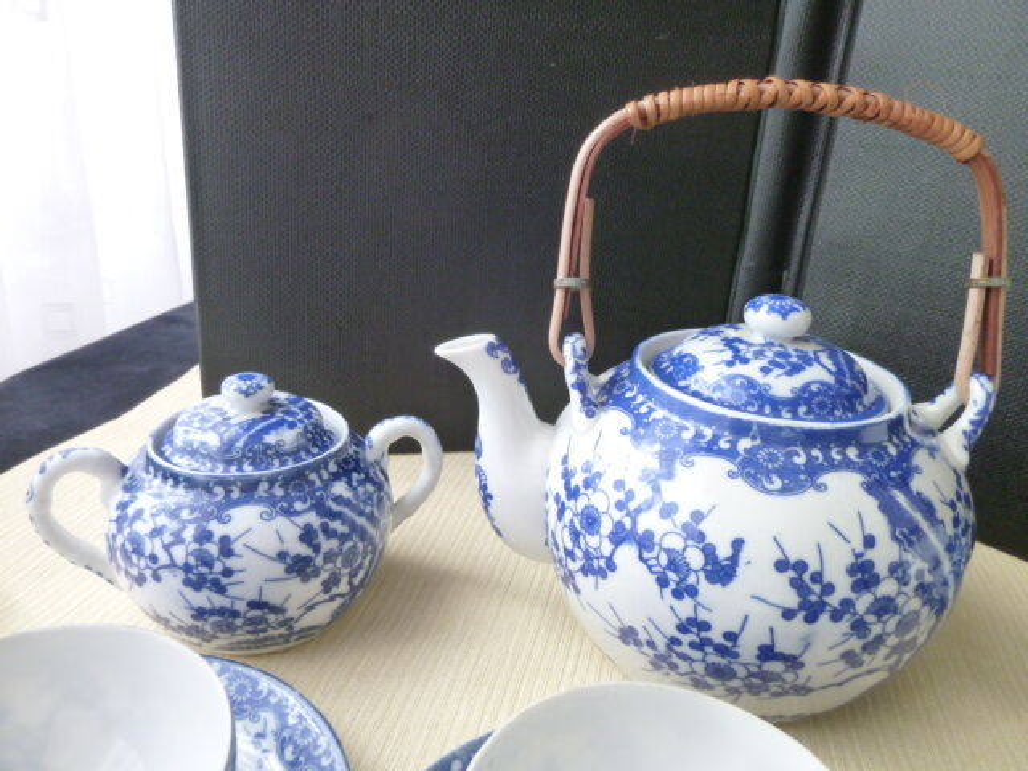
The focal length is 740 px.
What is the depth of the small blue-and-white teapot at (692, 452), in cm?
23.8
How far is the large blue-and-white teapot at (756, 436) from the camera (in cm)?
23.8
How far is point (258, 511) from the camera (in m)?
0.22
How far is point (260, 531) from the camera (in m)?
0.22
